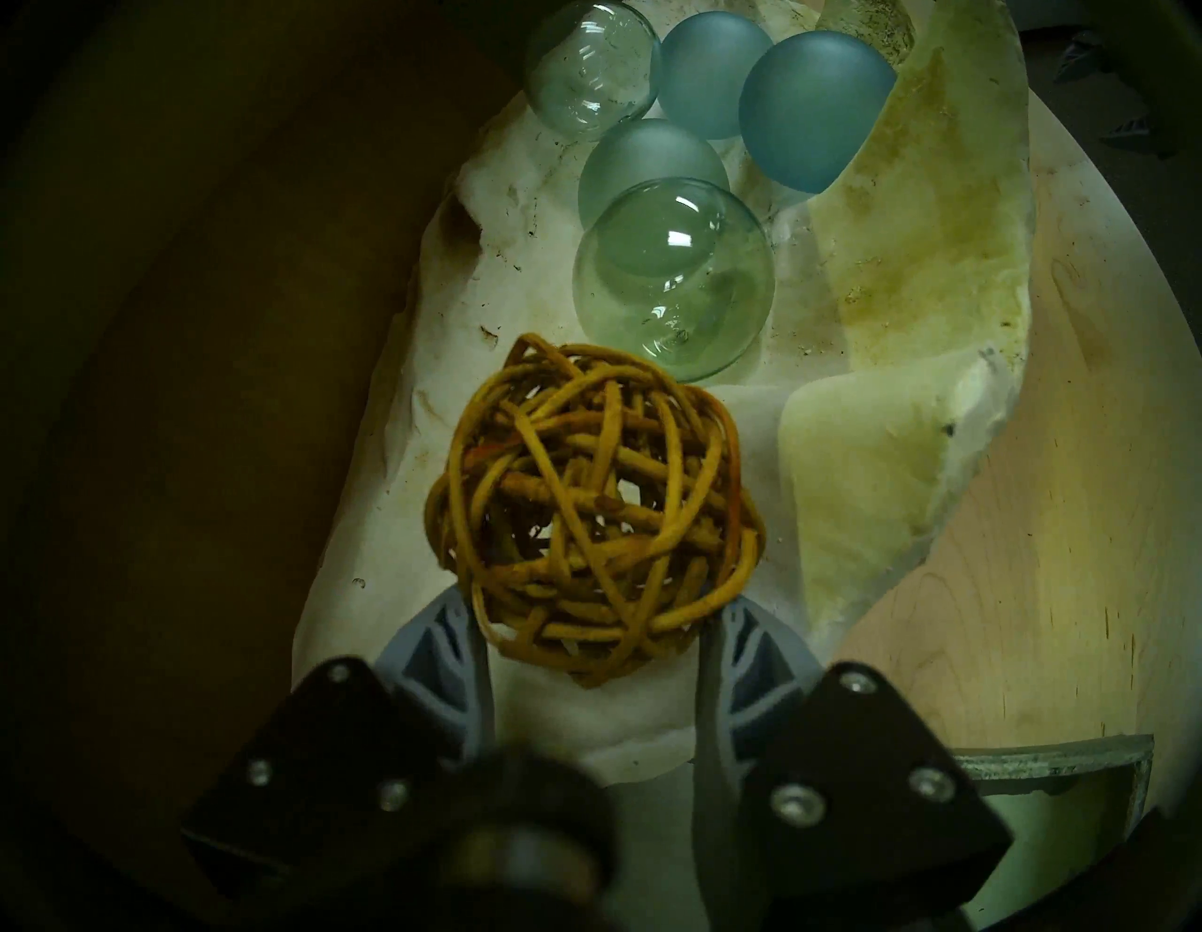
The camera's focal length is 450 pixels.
How much jaw opening does the ball require? Reply in plain English.
Roughly 7.1 centimetres.

The ball is how far from the camera? Reply in plain English.
About 9.0 centimetres.

